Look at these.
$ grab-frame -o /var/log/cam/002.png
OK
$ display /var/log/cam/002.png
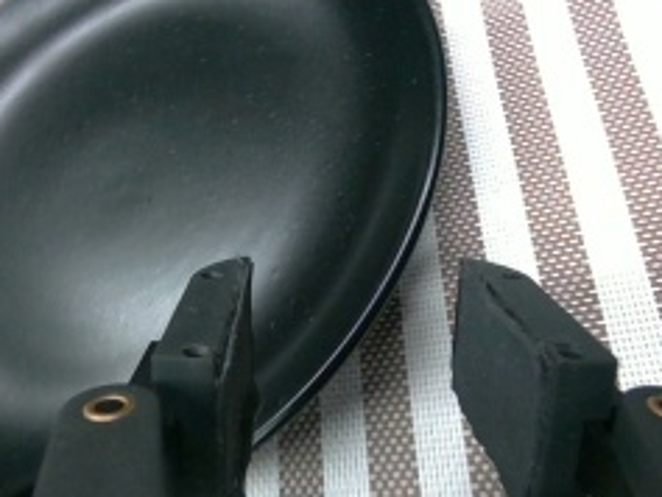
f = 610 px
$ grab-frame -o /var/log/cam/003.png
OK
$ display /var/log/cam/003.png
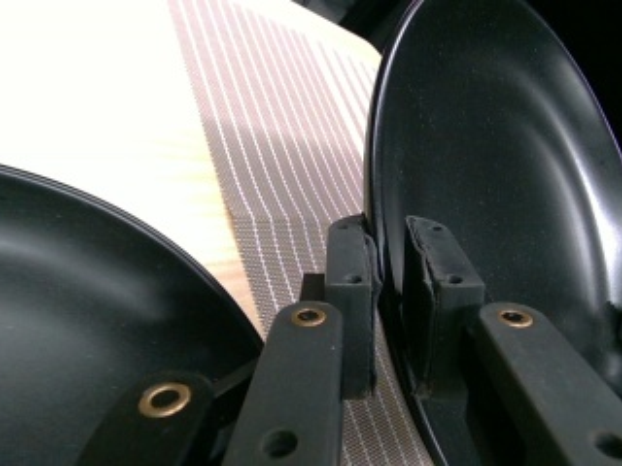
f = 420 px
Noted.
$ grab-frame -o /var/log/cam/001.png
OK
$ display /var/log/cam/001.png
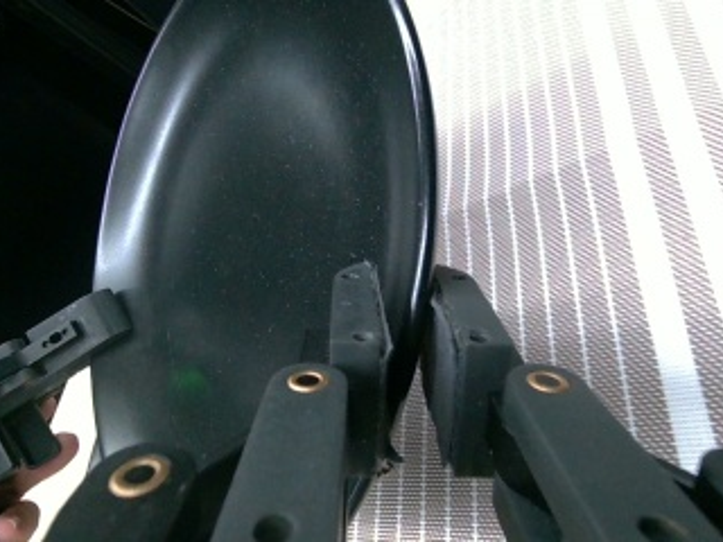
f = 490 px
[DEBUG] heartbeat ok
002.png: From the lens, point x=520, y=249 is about 6.0 inches away.
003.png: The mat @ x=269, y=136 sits 12.0 inches from the camera.
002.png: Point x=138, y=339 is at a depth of 6.7 inches.
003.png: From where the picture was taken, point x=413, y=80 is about 6.4 inches away.
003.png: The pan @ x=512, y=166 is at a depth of 7.8 inches.
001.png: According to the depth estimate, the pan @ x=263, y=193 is 7.6 inches from the camera.
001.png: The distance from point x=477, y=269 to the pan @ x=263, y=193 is 4.6 inches.
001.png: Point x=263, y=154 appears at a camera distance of 7.7 inches.
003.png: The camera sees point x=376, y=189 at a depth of 4.0 inches.
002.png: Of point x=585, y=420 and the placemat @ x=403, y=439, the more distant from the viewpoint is the placemat @ x=403, y=439.
